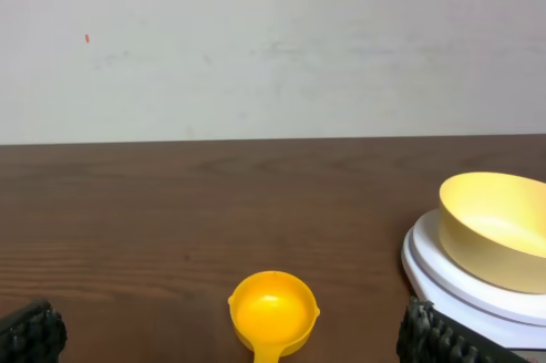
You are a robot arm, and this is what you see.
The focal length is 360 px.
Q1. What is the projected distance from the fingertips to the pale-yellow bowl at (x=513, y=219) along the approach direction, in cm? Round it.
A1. 21

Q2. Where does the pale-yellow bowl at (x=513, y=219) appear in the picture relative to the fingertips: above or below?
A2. Above.

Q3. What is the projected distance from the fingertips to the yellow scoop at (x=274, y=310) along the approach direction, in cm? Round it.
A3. 15

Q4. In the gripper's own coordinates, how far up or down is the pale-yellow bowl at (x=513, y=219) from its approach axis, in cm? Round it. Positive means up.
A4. -9

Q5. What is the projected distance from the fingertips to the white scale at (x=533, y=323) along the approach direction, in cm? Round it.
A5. 12

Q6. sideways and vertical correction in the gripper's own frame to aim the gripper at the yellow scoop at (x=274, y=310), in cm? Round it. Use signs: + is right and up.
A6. (3, -14)

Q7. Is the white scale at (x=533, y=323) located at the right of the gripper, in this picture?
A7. Yes.

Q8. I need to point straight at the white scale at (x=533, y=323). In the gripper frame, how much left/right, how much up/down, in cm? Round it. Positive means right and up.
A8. (22, -12)

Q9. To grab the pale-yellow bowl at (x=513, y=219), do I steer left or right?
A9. right

